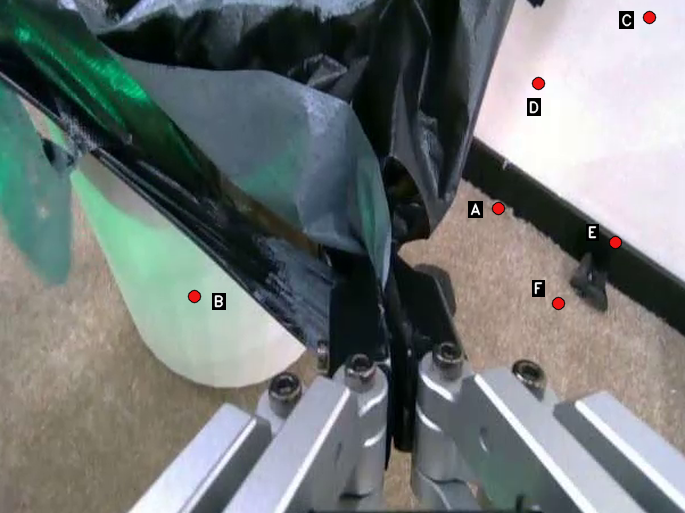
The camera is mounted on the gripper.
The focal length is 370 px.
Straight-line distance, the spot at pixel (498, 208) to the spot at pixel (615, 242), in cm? Around 15.1 cm.
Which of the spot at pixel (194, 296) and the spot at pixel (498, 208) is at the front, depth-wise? The spot at pixel (194, 296) is closer to the camera.
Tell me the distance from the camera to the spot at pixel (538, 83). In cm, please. 46.3 cm, roughly.
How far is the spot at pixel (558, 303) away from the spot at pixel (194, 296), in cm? Roughly 45.6 cm in a straight line.
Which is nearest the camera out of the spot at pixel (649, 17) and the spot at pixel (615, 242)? the spot at pixel (649, 17)
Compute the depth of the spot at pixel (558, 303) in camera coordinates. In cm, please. Its depth is about 48.9 cm.
